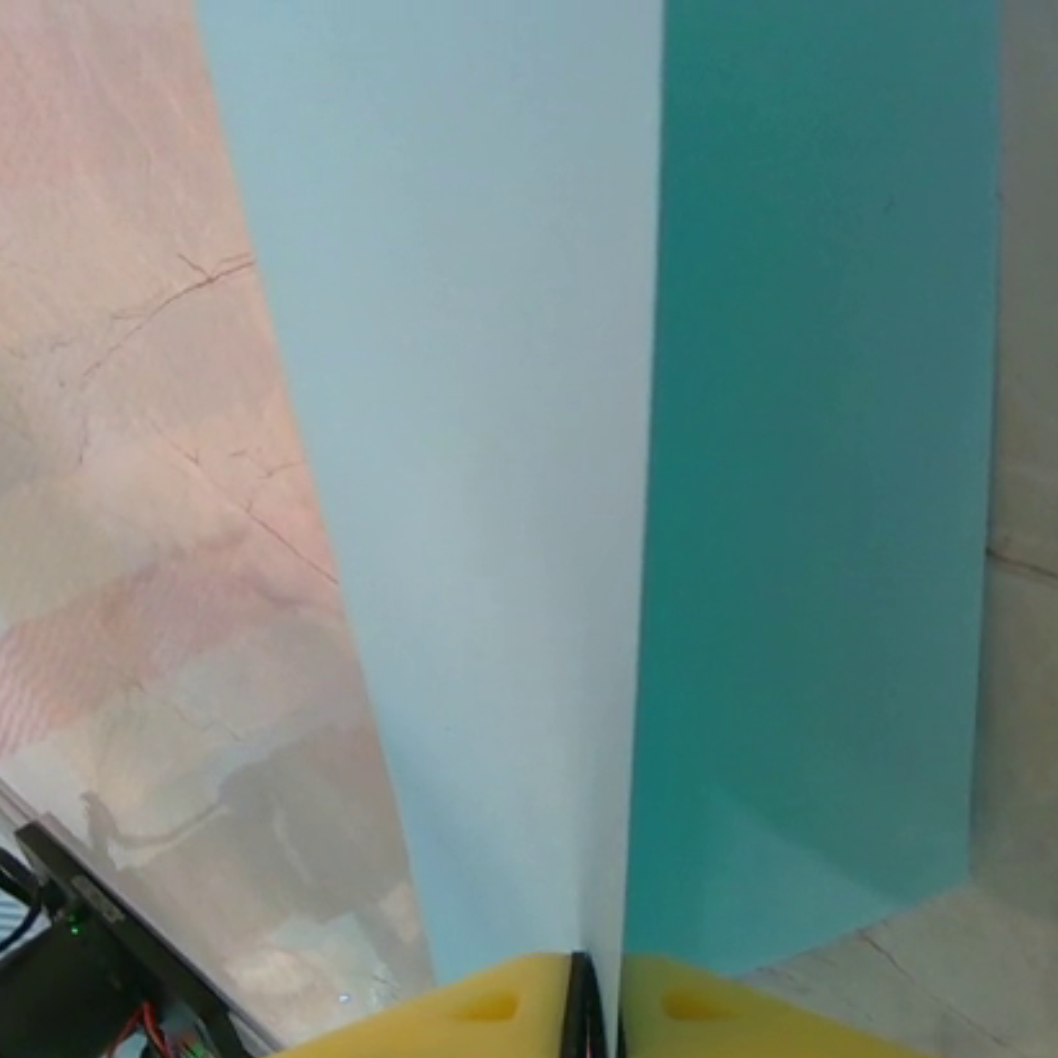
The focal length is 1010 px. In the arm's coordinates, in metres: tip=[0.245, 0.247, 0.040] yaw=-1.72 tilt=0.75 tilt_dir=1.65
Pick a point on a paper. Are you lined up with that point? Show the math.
Paper: at (794, 513)
Spot straight below the gripper: (714, 881)
Error right in the picture: about 0.002 m
Error up in the picture: about 0.042 m
Picture right, in the arm's axes = (cos(yaw), sin(yaw)) = (cos(-1.72), sin(-1.72)) = (-0.149, -0.989)
Picture up, in the arm's axes = (-sin(yaw), cos(yaw)) = (0.989, -0.149)
Move = error right * picture right + error up * picture up = 0.002 * (-0.149, -0.989) + 0.042 * (0.989, -0.149) = (0.041, -0.008) m
Target = tip + move = (0.245, 0.247) + (0.041, -0.008) = (0.286, 0.239) m
Distance to move = sqrt(0.041^2 + (-0.008)^2) = 0.042 m
Lined up (within 0.02 m)? 0.042 >= 0.02, so no
